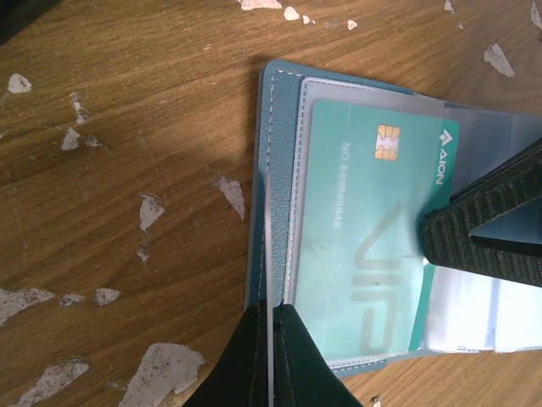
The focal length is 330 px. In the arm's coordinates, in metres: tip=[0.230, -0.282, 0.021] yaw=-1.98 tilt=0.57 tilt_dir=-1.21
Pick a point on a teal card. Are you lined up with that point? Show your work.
Teal card: pixel (381, 164)
Spot straight below the gripper: (255, 311)
Gap right in the image ~ 0.042 m
Gap up in the image ~ 0.047 m
Image right, in the arm's axes = (cos(yaw), sin(yaw)) = (cos(-1.98), sin(-1.98)) = (-0.398, -0.917)
Image up, in the arm's axes = (-sin(yaw), cos(yaw)) = (0.917, -0.398)
Move = gap right * image right + gap up * image up = 0.042 * (-0.398, -0.917) + 0.047 * (0.917, -0.398) = (0.026, -0.057) m
New position = tip + move = (0.230, -0.282) + (0.026, -0.057) = (0.256, -0.339) m
Distance to move = sqrt(0.026**2 + (-0.057)**2) = 0.063 m
Lined up (within 0.02 m)? 0.063 >= 0.02, so no
